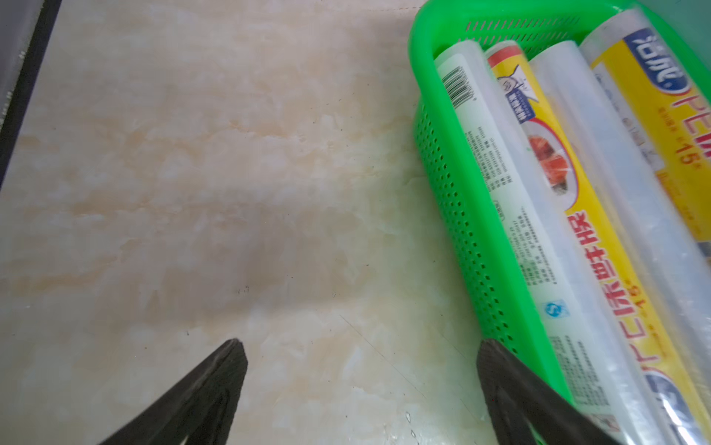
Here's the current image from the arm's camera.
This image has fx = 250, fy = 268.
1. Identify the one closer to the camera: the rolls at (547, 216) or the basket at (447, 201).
the rolls
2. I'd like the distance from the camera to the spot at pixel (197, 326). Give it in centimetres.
17 cm
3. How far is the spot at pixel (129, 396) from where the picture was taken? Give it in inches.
6 in
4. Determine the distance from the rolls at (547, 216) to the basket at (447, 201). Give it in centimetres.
7 cm
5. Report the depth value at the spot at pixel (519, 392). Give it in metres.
0.07 m
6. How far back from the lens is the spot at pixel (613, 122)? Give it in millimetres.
178 mm
